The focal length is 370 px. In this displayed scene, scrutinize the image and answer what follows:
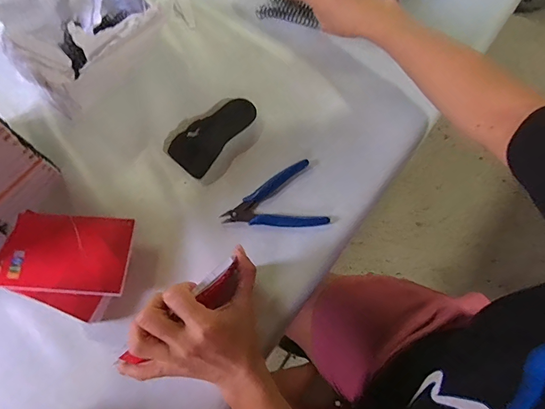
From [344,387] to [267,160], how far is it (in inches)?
13.10

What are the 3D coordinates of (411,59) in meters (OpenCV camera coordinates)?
(0.153, -0.159, 0.408)

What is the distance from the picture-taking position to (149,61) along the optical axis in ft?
1.75

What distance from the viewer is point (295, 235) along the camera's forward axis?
1.422 ft

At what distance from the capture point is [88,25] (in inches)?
17.78

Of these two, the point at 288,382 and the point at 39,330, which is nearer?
the point at 39,330

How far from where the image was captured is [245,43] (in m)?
0.53

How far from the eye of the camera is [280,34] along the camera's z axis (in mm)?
533

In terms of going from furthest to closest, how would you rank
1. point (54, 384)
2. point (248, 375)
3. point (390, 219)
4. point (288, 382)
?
point (390, 219)
point (288, 382)
point (54, 384)
point (248, 375)

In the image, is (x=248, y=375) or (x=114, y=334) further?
(x=114, y=334)

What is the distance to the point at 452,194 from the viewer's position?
1.26 meters

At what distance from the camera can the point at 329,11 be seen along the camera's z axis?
438 mm

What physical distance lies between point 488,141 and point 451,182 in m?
0.96

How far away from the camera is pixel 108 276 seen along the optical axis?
38.7 centimetres

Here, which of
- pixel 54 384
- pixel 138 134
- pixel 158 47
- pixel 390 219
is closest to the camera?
pixel 54 384

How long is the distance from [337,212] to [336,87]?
0.18 m

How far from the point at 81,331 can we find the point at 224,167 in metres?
0.24

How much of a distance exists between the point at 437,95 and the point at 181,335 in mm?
352

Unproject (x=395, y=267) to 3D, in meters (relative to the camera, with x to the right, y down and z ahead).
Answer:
(0.404, 0.206, 1.227)

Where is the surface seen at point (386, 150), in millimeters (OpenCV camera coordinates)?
(142, -67, 463)

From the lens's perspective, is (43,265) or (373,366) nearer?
(43,265)

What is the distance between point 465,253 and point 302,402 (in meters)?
0.89

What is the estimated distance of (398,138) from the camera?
469mm
